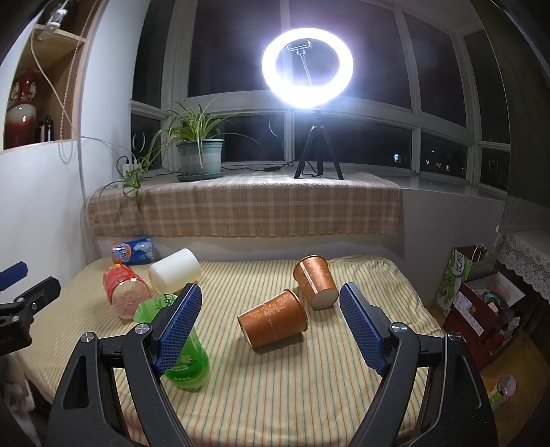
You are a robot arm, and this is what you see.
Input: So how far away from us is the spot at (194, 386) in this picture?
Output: 192mm
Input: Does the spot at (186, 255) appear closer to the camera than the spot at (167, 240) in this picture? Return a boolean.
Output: true
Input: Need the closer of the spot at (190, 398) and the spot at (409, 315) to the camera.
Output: the spot at (190, 398)
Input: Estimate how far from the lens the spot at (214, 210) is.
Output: 493mm
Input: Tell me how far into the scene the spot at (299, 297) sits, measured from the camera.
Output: 386mm
